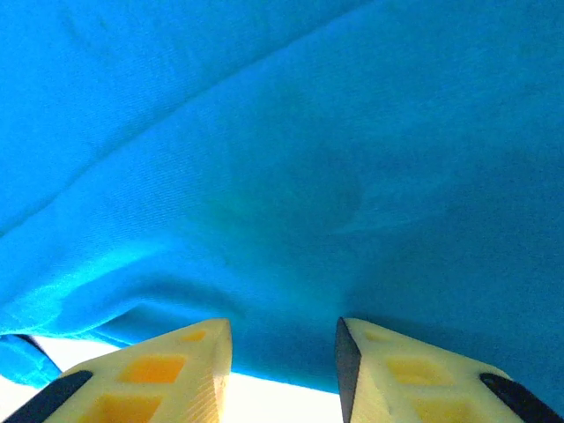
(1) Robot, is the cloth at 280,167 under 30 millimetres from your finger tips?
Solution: no
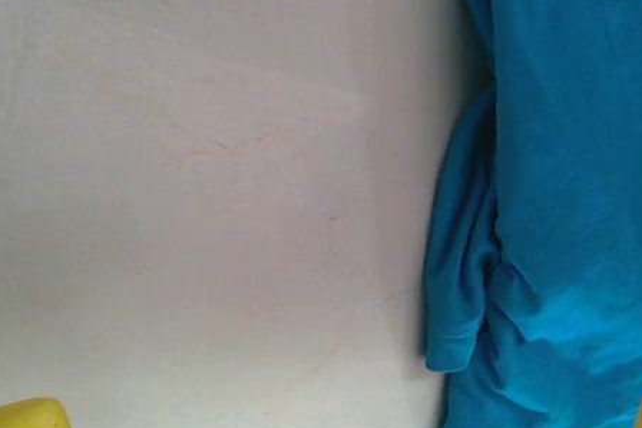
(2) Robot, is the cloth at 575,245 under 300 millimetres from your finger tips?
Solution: yes
